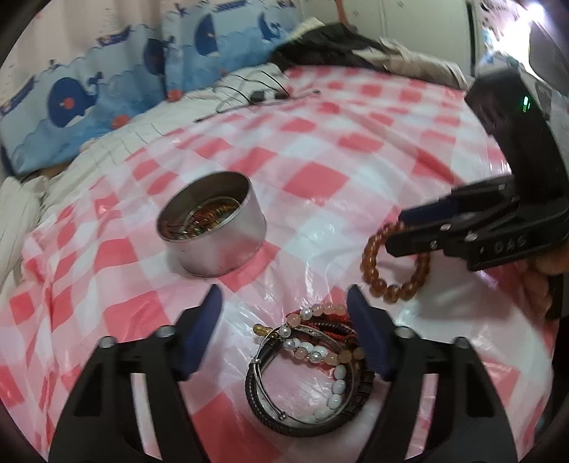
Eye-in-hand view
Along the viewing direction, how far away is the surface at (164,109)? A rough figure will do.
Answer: Roughly 0.65 m.
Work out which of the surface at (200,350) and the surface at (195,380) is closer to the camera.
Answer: That's the surface at (200,350).
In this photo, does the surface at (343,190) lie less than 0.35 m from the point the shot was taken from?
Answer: Yes
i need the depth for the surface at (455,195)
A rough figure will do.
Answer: 0.14 m.
